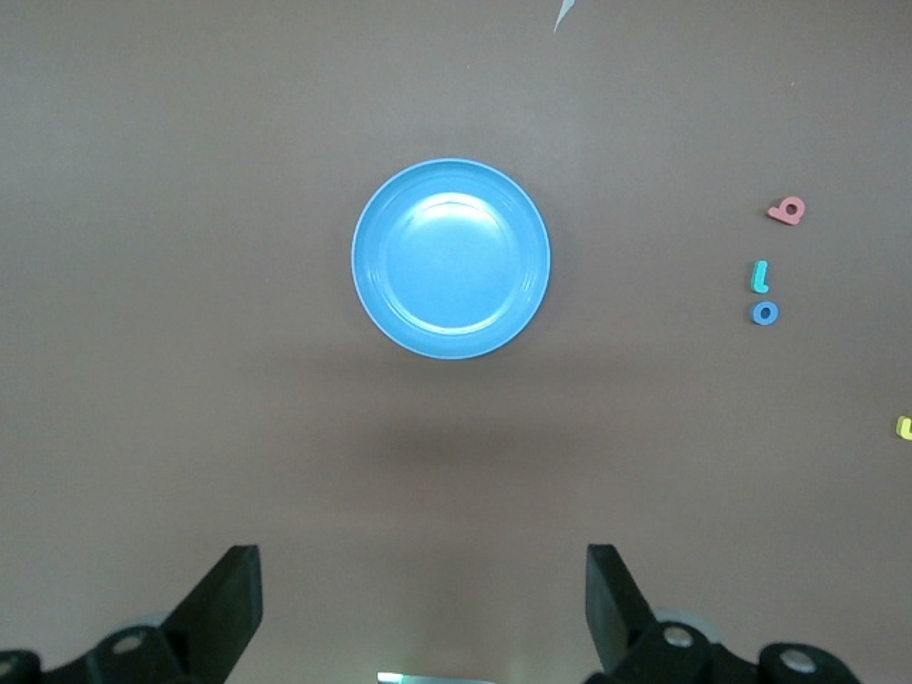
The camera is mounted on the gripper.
* **forward reach from fingertips to the blue plate at pixel x=451, y=252:** 0.411 metres
